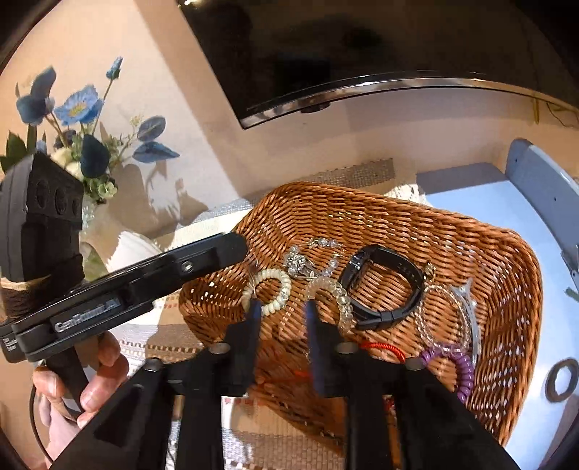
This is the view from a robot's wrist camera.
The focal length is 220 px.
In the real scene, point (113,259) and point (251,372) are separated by 30 centimetres, point to point.
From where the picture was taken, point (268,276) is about 23 centimetres away.
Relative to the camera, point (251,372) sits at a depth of 7 centimetres.
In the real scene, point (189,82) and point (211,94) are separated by 4 centimetres, point to point.
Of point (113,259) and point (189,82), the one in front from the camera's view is point (189,82).
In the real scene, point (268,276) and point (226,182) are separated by 18 centimetres, point to point.
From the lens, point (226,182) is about 33 centimetres away.
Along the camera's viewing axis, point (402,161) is 25 centimetres out.
